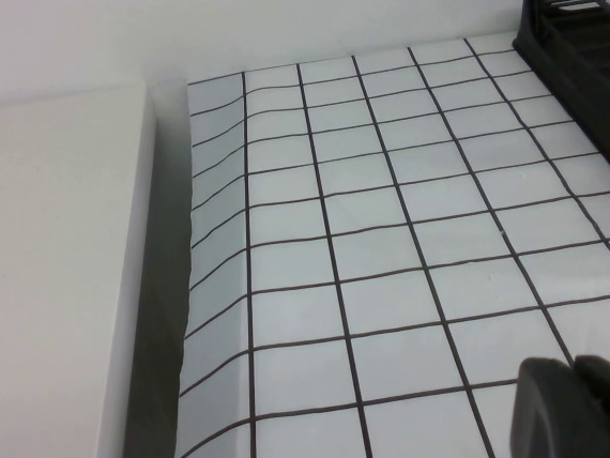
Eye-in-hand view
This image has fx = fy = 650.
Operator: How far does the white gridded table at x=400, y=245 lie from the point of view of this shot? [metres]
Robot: Somewhere near 0.381 metres.
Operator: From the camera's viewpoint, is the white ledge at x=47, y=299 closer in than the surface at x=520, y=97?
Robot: yes
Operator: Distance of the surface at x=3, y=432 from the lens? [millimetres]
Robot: Estimated at 307 millimetres.
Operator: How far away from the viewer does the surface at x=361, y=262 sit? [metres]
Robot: It's 0.373 metres away.
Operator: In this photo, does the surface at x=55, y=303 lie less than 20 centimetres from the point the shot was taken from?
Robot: no
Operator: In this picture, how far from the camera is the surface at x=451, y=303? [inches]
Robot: Looks like 13.4 inches.
